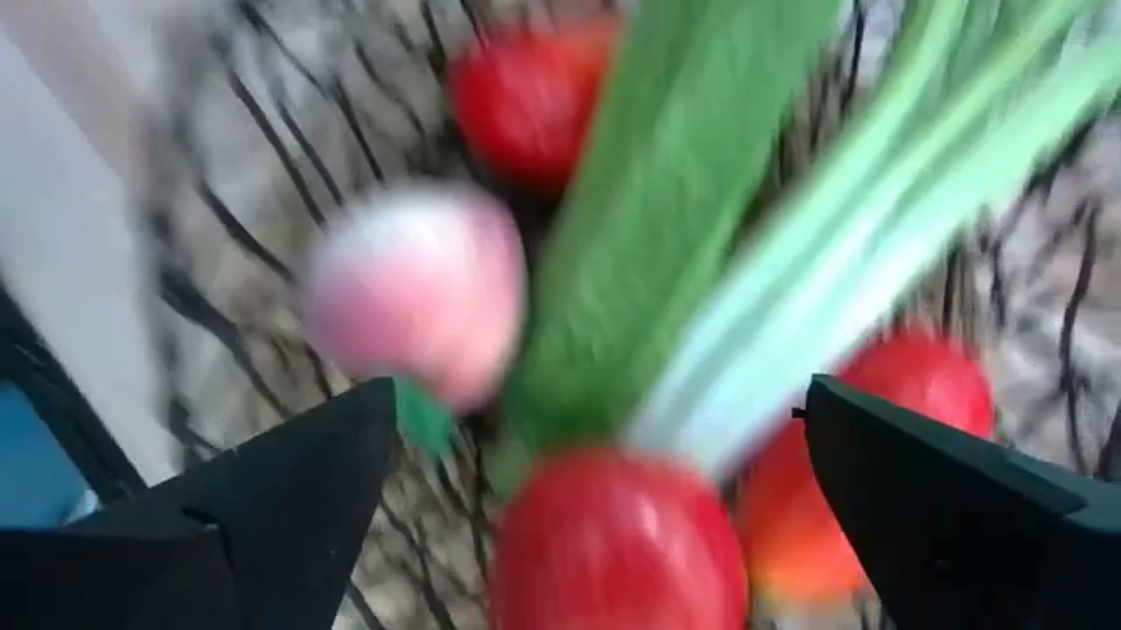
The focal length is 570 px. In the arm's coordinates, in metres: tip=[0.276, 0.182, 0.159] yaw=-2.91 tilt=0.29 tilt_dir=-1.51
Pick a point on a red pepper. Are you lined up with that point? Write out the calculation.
Red pepper: at (528, 79)
Going straight down, the gripper lands at: (581, 359)
Offset right in the image ≈ -0.017 m
Offset up in the image ≈ 0.094 m
Image right, in the arm's axes = (cos(yaw), sin(yaw)) = (cos(-2.91), sin(-2.91)) = (-0.973, -0.230)
Image up, in the arm's axes = (-sin(yaw), cos(yaw)) = (0.230, -0.973)
Move = offset right * image right + offset up * image up = -0.017 * (-0.973, -0.230) + 0.094 * (0.230, -0.973) = (0.038, -0.088) m
Target = tip + move = (0.276, 0.182) + (0.038, -0.088) = (0.314, 0.094) m
Distance to move = sqrt(0.038^2 + (-0.088)^2) = 0.096 m
Lined up (within 0.02 m)? 0.096 >= 0.02, so no
